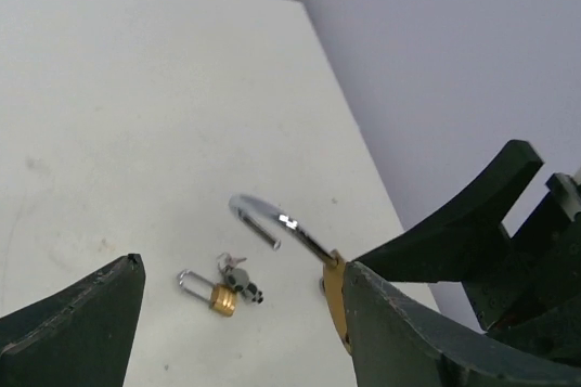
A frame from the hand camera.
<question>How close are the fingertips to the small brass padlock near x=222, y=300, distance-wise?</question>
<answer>36.5 centimetres</answer>
